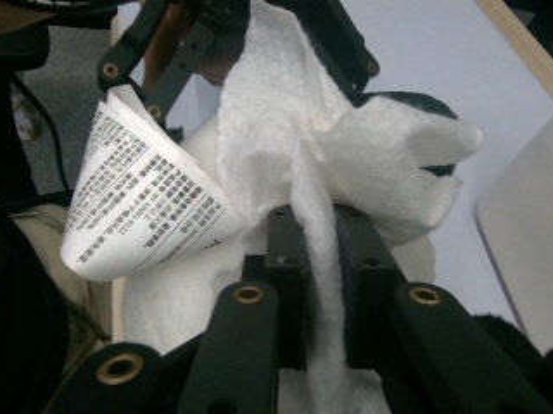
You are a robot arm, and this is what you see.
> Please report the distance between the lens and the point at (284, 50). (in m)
about 0.114 m
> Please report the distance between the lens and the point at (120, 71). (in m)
about 0.157 m
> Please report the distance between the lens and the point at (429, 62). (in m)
about 0.472 m
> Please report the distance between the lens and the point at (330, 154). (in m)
about 0.094 m
